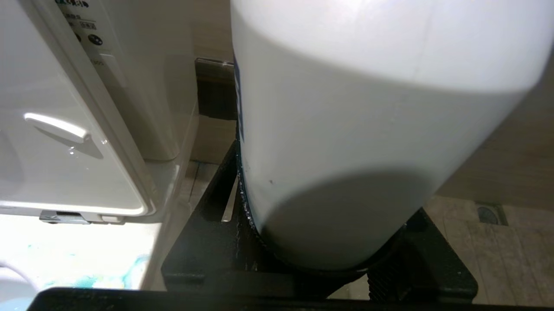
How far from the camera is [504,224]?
906 mm

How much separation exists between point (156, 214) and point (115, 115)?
6.93 inches

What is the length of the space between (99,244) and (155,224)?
69mm

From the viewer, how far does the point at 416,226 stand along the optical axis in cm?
8.5

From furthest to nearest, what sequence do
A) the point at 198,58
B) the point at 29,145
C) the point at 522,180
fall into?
the point at 522,180 > the point at 198,58 > the point at 29,145

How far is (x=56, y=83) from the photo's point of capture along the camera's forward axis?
191mm

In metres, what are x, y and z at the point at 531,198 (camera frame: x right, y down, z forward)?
(0.815, 0.141, 0.895)

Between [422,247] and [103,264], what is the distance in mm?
385

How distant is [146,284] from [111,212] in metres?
0.10

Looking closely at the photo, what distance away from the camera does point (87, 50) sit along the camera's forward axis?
22.2 cm

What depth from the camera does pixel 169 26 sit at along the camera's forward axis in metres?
0.32

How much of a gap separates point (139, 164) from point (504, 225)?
1098 mm

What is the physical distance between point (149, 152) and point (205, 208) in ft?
1.06

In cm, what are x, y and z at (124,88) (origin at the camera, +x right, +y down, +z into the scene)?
(-14.4, -6.2, 25.9)

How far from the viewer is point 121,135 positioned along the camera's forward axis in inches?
10.02

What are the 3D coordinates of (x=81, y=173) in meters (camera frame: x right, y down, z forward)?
(-0.199, 0.018, 0.278)

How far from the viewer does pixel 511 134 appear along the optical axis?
643 mm

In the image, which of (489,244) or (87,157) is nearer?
(87,157)

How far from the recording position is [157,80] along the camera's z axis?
0.982 feet

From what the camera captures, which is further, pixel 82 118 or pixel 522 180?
pixel 522 180

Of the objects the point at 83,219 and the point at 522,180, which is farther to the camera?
the point at 522,180

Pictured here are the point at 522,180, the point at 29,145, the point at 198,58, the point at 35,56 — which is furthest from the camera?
the point at 522,180

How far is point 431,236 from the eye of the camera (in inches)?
3.23
